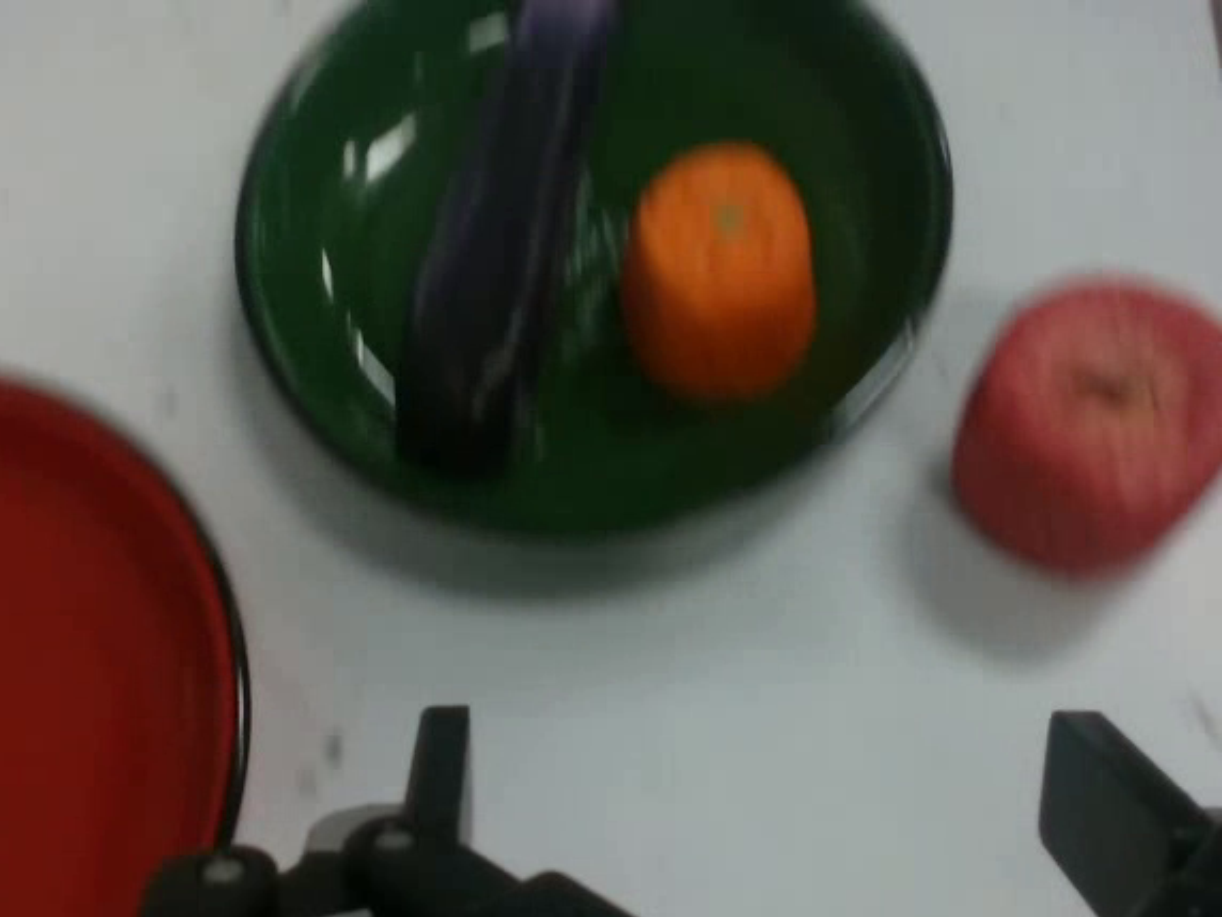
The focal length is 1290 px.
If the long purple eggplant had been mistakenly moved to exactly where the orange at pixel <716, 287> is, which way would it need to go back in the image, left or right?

Left

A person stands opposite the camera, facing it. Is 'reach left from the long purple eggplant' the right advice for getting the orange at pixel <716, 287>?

Yes

